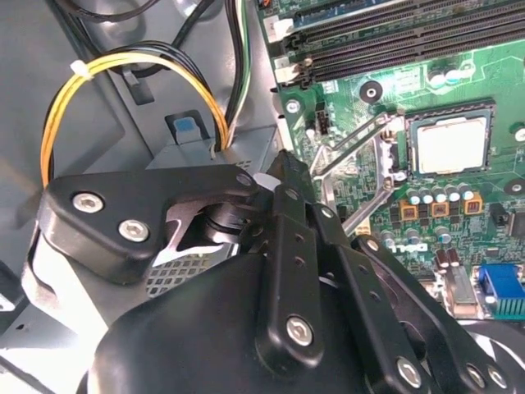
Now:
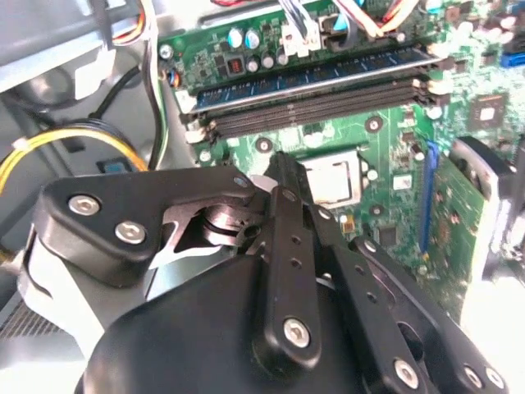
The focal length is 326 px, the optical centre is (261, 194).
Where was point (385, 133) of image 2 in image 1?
out of view
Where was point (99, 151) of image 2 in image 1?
[169, 102]
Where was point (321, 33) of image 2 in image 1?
out of view
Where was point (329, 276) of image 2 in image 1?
on the gripper
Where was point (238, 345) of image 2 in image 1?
on the gripper
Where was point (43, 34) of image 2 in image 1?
out of view
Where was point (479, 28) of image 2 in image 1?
out of view
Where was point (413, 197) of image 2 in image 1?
out of view
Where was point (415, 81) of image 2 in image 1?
out of view
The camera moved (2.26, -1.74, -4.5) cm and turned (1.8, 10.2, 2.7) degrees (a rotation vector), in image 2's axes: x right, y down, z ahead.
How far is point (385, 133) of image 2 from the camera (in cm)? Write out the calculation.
Match in image 1: out of view, so can't triangulate
Depth ≈ 22.0 cm
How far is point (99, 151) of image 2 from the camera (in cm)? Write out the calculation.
Match in image 1: (169, 102)
Lens distortion: small
Without the rotation = (169, 102) rotated by (-1.8, -10.2, -2.7) degrees = (99, 113)
Parallax in y = 113 - 151 = -38 px
Pixels from centre = 113 - 194 = -81 px
Depth = (focal length × move down - pixels from centre × move ahead) / parallax = (326 × (-1.74) - (-81) × (-4.5)) / (-38) = (-567.24 - 364.5) / (-38) = -931.74 / (-38) = 24.5 cm
